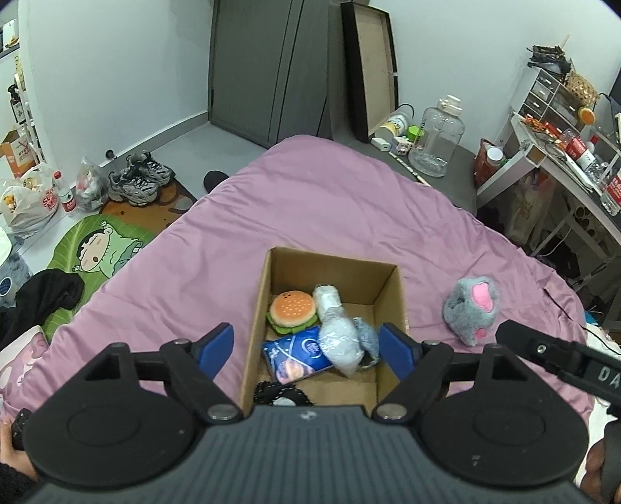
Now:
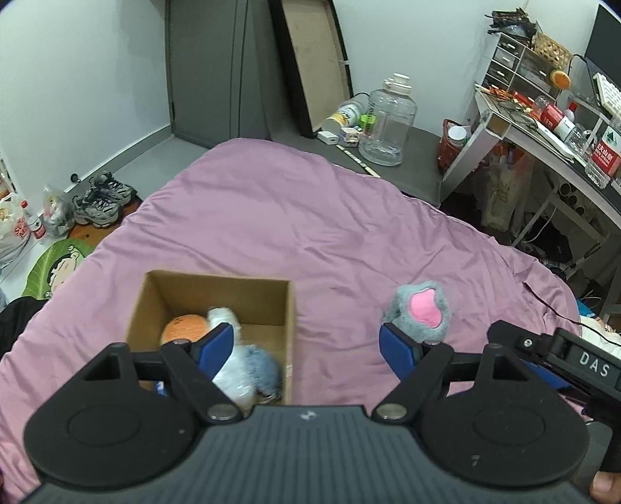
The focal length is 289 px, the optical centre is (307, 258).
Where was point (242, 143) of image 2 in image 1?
[310, 140]
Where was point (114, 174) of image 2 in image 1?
[152, 154]
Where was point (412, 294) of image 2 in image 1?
[473, 285]
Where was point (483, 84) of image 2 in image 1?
[520, 112]
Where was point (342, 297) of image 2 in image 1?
[413, 285]
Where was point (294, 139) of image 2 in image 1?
[351, 142]
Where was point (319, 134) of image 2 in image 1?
[373, 140]
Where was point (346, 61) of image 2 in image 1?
[395, 73]
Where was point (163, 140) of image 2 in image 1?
[199, 126]
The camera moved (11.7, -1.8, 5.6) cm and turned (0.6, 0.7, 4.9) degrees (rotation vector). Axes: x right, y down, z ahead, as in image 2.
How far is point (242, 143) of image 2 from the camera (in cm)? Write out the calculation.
Match in image 1: (310, 140)
Lens distortion: too large to triangulate
Estimated depth ≈ 57.5 cm
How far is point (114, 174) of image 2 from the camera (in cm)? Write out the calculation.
Match in image 1: (152, 154)
Lens distortion: too large to triangulate
Estimated depth ≈ 116.6 cm
